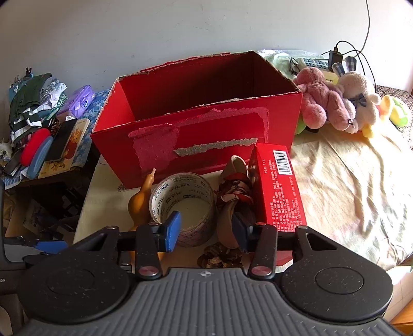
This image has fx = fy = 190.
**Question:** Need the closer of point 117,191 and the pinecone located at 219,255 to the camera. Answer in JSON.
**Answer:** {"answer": "pinecone located at 219,255"}

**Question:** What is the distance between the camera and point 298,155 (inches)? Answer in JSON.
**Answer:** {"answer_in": 12.2}

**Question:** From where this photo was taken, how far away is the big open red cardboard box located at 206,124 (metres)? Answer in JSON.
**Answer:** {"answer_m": 0.231}

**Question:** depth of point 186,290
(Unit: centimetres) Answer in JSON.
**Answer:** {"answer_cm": 4.8}

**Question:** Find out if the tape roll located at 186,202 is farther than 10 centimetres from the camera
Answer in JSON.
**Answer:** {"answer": true}

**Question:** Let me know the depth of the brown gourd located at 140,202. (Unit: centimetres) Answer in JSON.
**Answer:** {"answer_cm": 24.3}

